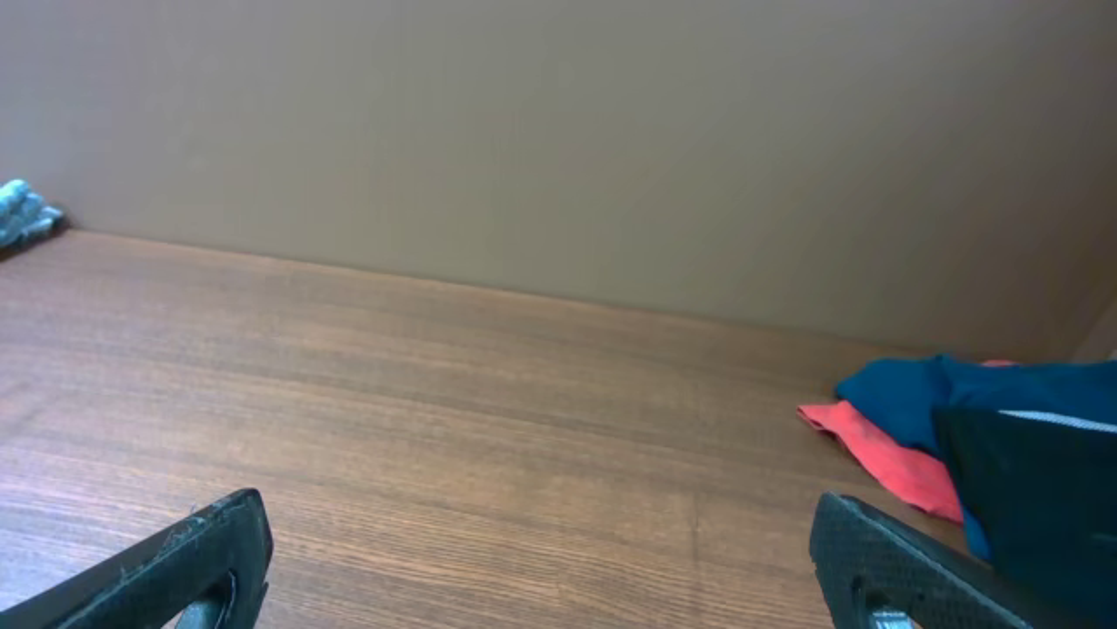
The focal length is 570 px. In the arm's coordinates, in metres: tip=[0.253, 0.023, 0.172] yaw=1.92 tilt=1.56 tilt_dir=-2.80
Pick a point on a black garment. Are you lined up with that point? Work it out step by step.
Black garment: pixel (1034, 469)
Where the gripper would land if lowered vertically: below the image
Error right in the image ≈ 0.312 m
Error up in the image ≈ 0.202 m
Image right, in the arm's axes = (cos(yaw), sin(yaw)) = (cos(1.92), sin(1.92)) = (-0.342, 0.940)
Image up, in the arm's axes = (-sin(yaw), cos(yaw)) = (-0.940, -0.342)
Move = error right × image right + error up × image up = 0.312 × (-0.342, 0.940) + 0.202 × (-0.940, -0.342) = (-0.297, 0.224) m
Target = tip + move = (0.253, 0.023) + (-0.297, 0.224) = (-0.044, 0.247) m
Length of the move = √((-0.297)² + 0.224²) = 0.372 m
Lined up (within 0.02 m)? 0.372 ≥ 0.02, so no
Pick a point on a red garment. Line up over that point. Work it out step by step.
Red garment: pixel (913, 474)
Where the gripper would land if lowered vertically: below the image
Error right in the image ≈ 0.274 m
Error up in the image ≈ 0.240 m
Image right, in the arm's axes = (cos(yaw), sin(yaw)) = (cos(1.92), sin(1.92)) = (-0.342, 0.940)
Image up, in the arm's axes = (-sin(yaw), cos(yaw)) = (-0.940, -0.342)
Move = error right × image right + error up × image up = 0.274 × (-0.342, 0.940) + 0.240 × (-0.940, -0.342) = (-0.319, 0.175) m
Target = tip + move = (0.253, 0.023) + (-0.319, 0.175) = (-0.066, 0.198) m
Length of the move = √((-0.319)² + 0.175²) = 0.364 m
Lined up to begin with (within 0.02 m)? 0.364 ≥ 0.02, so no
